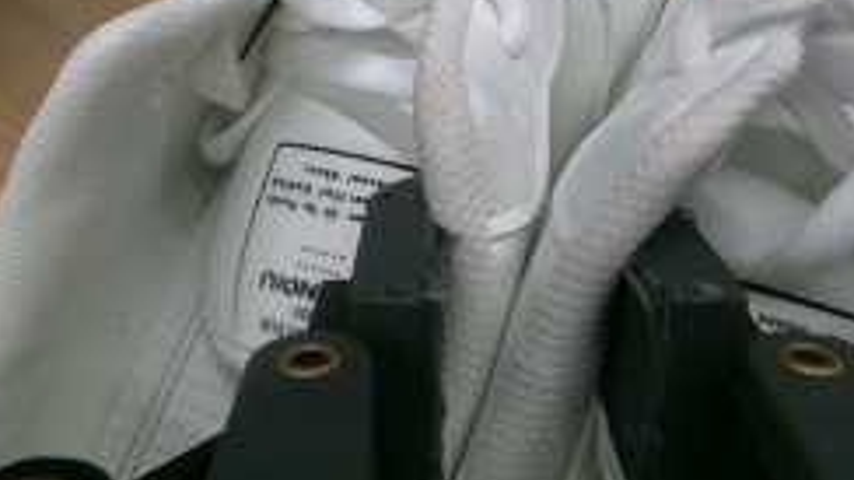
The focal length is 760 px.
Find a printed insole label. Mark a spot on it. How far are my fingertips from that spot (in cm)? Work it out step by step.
Where the fingertips would meet: pixel (513, 243), depth: about 11.2 cm
Printed insole label: pixel (323, 180), depth: about 12.9 cm
Ahead = object depth - fingertip depth = 12.9 - 11.2 = 1.7 cm
Right of the fingertips: about -3.1 cm
Down from the fingertips: about -1.0 cm
Straight-line distance = sqrt(ahead^2 + right^2 + down^2) = sqrt(1.7^2 + (-3.1)^2 + (-1.0)^2) = 3.7 cm
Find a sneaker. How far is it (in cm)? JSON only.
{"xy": [369, 50], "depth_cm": 13.5}
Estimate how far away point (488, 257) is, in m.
0.101
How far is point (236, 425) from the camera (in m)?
0.064
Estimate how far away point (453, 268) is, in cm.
9.9
